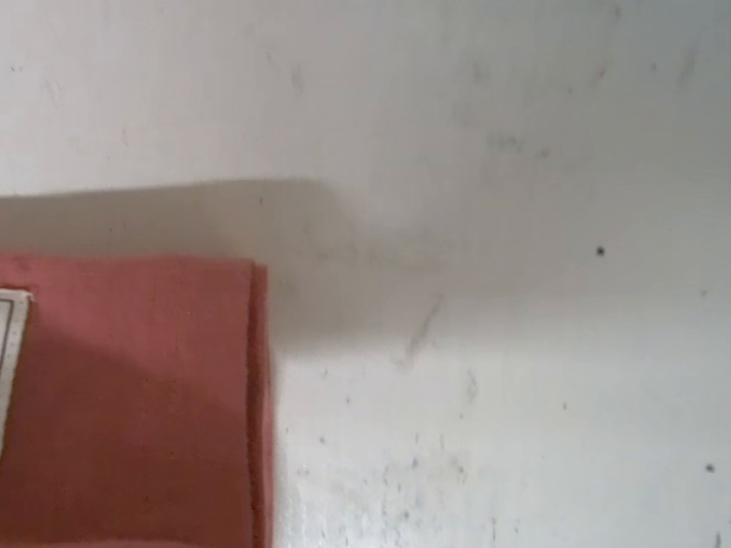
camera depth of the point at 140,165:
14 cm
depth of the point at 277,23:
15 cm
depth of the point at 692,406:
18 cm
